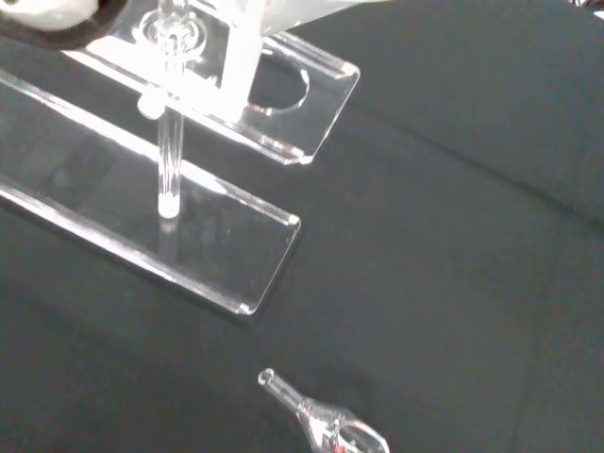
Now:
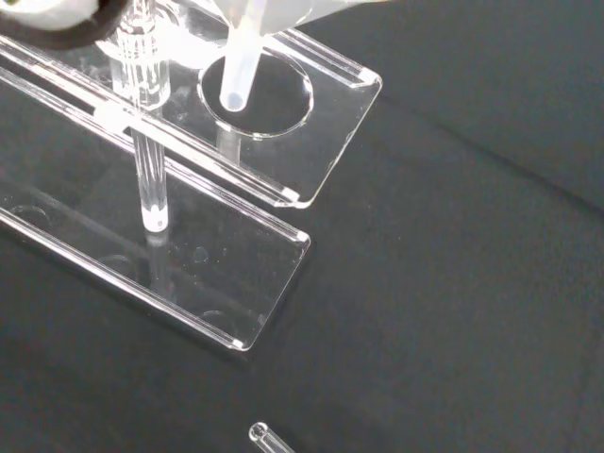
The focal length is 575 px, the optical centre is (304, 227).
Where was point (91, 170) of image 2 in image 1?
[108, 168]
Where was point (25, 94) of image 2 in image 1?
[47, 106]
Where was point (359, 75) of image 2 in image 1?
[342, 68]
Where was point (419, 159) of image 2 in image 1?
[389, 156]
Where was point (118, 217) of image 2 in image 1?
[134, 207]
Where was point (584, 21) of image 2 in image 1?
[524, 40]
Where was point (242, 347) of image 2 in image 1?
[246, 312]
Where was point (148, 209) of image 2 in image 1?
[164, 194]
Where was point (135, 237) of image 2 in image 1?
[149, 223]
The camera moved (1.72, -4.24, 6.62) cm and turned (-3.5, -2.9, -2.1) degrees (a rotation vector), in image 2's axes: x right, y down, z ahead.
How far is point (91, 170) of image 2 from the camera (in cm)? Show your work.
In image 1: (108, 168)
Lens distortion: small
With the camera's turn undone = (108, 168) rotated by (3.5, 2.9, 2.1) degrees = (141, 127)
Shift in x = 141 - 91 = 50 px
Pixels from centre = 141 - 304 = -163 px
Depth = (focal length * move right - pixels from centre * move ahead) / shift = (575 * 1.72 - (-163) * 6.62) / 50 = (989 - (-1079.06)) / 50 = 2068.06 / 50 = 41.4 cm
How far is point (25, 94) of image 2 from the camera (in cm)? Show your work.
In image 1: (47, 106)
Lens distortion: small
With the camera's turn undone = (47, 106) rotated by (3.5, 2.9, 2.1) degrees = (83, 63)
Shift in x = 83 - 25 = 58 px
Pixels from centre = 83 - 304 = -221 px
Depth = (focal length * move right - pixels from centre * move ahead) / shift = (575 * 1.72 - (-221) * 6.62) / 58 = (989 - (-1463.02)) / 58 = 2452.02 / 58 = 42.3 cm
